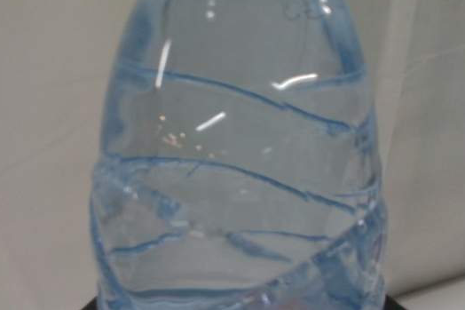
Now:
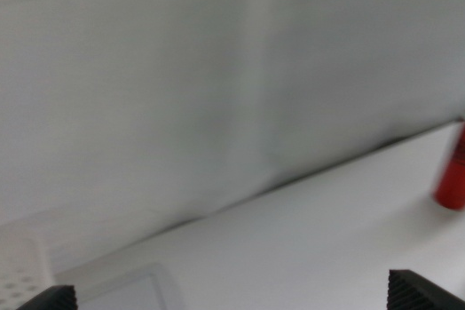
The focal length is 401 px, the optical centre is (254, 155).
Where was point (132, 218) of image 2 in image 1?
out of view
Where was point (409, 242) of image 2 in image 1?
out of view
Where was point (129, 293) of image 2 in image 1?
out of view
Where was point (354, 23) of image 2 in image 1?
out of view
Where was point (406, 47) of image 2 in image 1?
out of view
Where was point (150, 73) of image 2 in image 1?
[246, 162]
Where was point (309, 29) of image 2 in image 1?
[445, 119]
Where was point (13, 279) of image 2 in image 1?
out of view
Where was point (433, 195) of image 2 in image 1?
out of view
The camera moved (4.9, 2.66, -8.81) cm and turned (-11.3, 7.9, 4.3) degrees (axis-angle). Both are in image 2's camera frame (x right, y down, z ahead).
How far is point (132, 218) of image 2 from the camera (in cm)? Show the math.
In image 1: out of view, so can't triangulate
Depth by eye ~ 49.2 cm
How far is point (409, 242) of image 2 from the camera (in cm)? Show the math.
In image 1: out of view, so can't triangulate
Depth by eye ~ 49.8 cm
